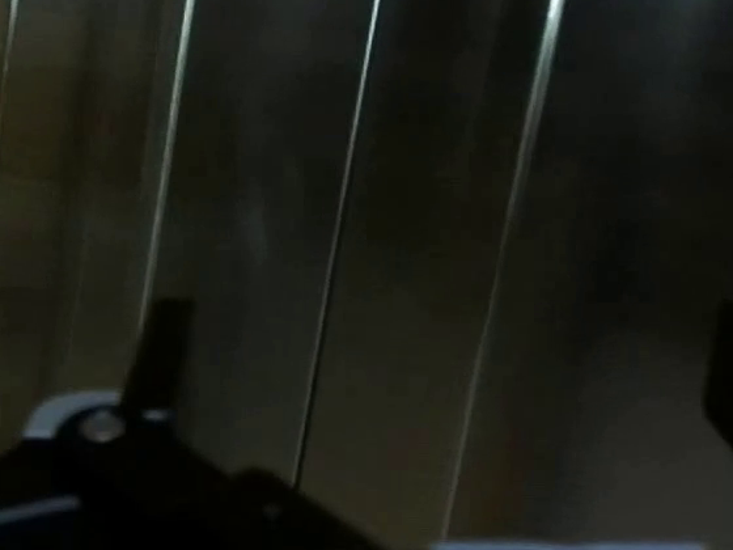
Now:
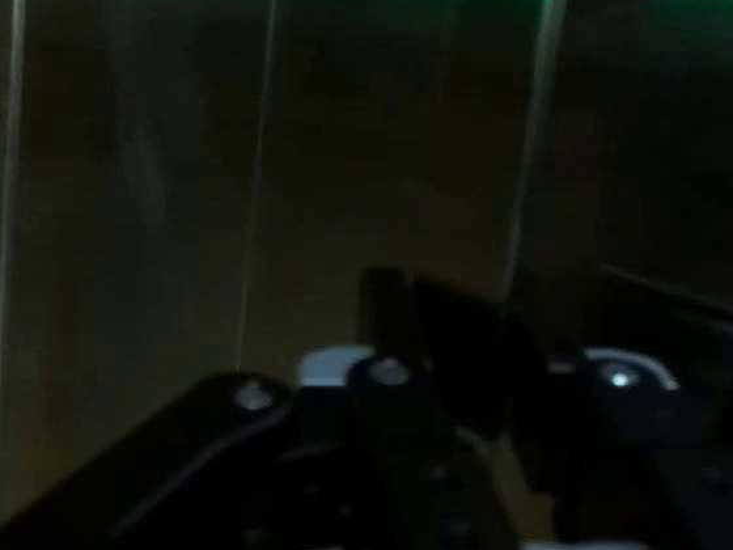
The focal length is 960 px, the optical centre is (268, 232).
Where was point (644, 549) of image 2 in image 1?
on the gripper
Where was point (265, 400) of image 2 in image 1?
on the gripper
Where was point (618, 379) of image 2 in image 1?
on the gripper
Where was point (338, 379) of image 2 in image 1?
on the gripper
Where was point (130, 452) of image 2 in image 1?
on the gripper
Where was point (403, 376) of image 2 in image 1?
on the gripper
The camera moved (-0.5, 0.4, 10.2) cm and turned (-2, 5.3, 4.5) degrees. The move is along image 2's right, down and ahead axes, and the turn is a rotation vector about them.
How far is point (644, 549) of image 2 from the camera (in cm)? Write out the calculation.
Same point in image 1: it moves with the camera, so can't triangulate
Depth by eye: about 9.6 cm
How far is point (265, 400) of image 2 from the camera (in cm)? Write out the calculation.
Same point in image 1: it moves with the camera, so can't triangulate
Depth by eye: about 11.8 cm
